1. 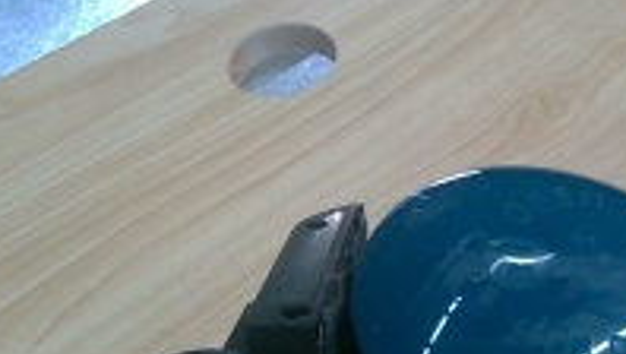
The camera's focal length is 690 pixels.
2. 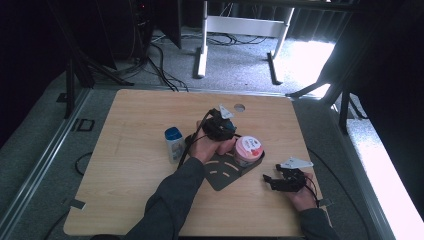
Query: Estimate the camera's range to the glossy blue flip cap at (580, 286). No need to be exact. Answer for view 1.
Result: Roughly 0.07 meters
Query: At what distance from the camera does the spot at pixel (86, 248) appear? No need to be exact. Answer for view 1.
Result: Roughly 0.28 meters
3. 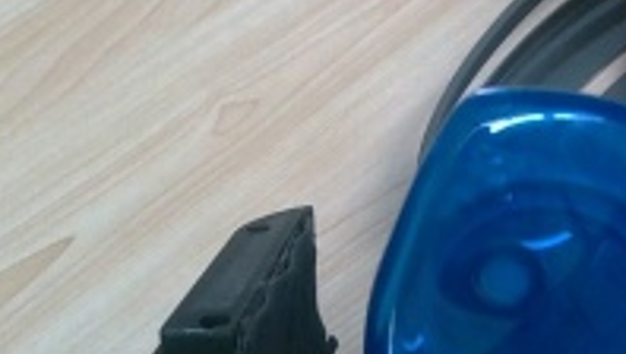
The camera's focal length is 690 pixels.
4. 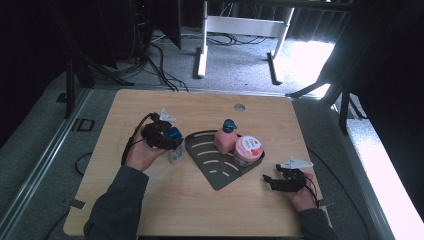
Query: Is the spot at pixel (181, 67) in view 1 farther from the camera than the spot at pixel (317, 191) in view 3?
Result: Yes
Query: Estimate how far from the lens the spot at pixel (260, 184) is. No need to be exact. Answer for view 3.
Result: Roughly 0.26 meters
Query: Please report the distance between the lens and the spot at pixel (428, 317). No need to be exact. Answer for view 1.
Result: Roughly 0.07 meters
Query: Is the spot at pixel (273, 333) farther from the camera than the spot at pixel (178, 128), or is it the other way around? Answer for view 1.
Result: The spot at pixel (178, 128)
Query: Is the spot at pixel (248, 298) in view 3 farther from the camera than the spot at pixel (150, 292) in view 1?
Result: No
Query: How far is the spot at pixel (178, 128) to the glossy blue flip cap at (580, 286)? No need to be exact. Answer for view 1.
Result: Roughly 0.26 meters
